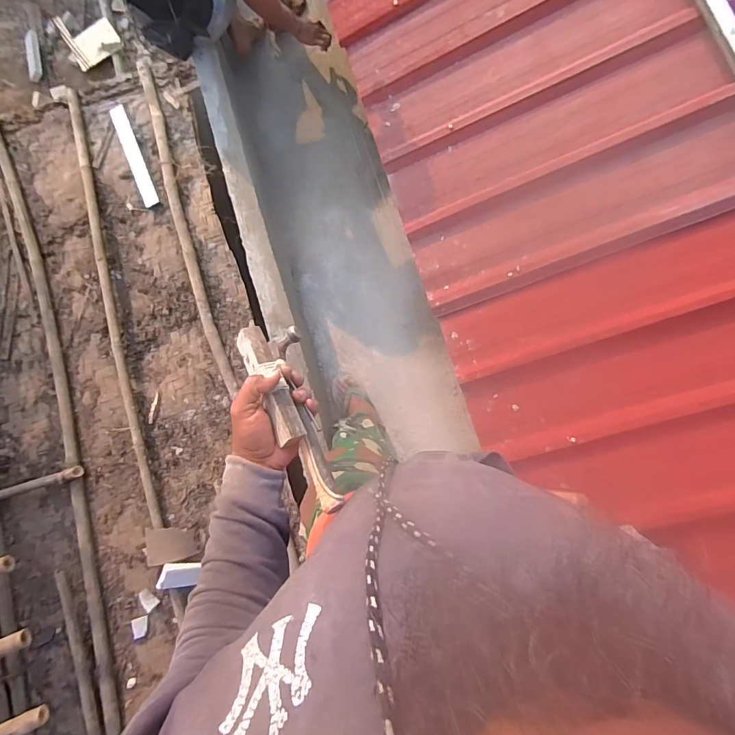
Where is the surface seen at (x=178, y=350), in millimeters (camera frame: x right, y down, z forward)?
(-942, -83, 2088)

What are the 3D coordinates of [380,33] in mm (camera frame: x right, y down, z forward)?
(42, -1119, 1404)

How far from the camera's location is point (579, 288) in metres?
1.249

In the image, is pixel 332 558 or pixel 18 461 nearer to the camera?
pixel 332 558

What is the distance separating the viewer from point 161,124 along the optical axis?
7.208 ft

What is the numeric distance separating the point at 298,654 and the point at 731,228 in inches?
60.28

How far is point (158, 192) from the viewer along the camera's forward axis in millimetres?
2163

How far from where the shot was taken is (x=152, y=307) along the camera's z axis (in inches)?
84.00

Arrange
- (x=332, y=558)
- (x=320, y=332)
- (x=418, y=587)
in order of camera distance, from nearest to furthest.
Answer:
(x=418, y=587) < (x=332, y=558) < (x=320, y=332)

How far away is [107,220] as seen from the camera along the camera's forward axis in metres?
2.201

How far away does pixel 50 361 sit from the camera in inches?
80.67

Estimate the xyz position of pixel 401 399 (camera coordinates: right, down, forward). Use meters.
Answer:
(0.119, 0.112, 1.476)

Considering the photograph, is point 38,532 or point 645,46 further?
point 38,532

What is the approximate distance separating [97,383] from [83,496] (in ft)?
1.759

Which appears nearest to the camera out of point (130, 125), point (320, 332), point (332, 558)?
point (332, 558)

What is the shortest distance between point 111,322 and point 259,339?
1.888 metres

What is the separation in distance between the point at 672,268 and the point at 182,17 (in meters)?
1.661

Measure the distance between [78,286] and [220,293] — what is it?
0.790 m

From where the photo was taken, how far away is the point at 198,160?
218.5 centimetres

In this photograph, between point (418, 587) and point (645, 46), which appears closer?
point (418, 587)

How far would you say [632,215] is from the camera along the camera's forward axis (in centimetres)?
119.5

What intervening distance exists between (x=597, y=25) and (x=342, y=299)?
1116mm

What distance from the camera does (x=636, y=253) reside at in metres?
1.277
